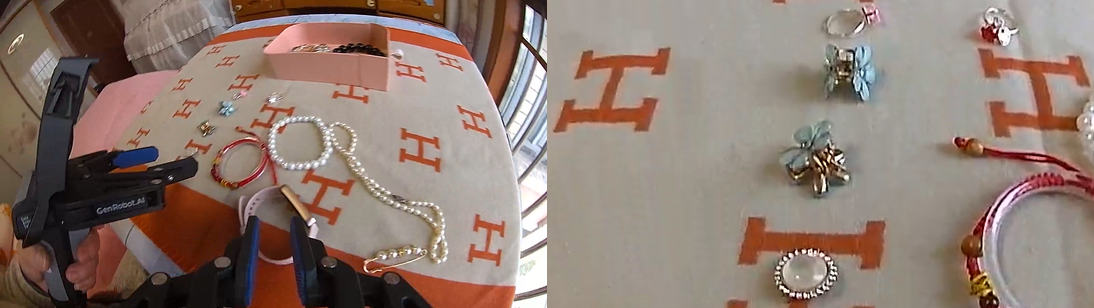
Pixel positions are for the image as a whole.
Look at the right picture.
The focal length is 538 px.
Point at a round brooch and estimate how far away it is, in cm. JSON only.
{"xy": [804, 275], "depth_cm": 16.3}
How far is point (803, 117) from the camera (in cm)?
19.4
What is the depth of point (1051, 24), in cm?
22.1
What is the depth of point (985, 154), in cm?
18.6
